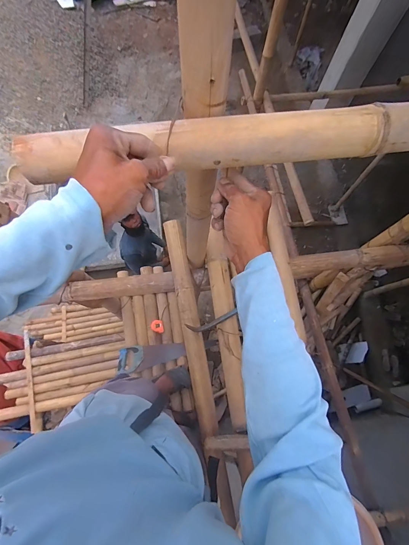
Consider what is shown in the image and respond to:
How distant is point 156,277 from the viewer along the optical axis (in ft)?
3.04

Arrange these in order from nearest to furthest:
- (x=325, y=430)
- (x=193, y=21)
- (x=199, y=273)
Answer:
(x=193, y=21) → (x=325, y=430) → (x=199, y=273)

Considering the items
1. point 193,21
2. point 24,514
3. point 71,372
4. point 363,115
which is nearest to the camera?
point 24,514

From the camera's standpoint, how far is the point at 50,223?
24.4cm

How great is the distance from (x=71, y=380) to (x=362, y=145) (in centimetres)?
233.5

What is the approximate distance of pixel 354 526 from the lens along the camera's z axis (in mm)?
274

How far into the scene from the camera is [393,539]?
1.31 metres

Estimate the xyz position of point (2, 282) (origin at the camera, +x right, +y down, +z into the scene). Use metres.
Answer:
(-0.176, 0.008, 0.252)

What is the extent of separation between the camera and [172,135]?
1.084ft

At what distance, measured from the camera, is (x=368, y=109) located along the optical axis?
1.166 feet

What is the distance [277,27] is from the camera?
151.4cm

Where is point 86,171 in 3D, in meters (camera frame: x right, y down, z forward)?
(-0.105, -0.091, 0.259)

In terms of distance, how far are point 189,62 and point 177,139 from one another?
0.08m

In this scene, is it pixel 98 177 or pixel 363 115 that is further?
pixel 363 115

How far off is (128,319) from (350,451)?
1.31 meters

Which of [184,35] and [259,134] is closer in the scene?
[184,35]

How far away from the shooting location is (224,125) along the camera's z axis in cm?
33.8

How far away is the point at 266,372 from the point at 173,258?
1.947ft

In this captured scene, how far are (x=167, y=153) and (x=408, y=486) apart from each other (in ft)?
6.71

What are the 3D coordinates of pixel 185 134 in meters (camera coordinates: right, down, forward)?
(-0.022, -0.159, 0.334)

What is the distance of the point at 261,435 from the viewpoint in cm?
34.0

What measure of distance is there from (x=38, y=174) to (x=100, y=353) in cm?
209.1

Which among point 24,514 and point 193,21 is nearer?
point 24,514
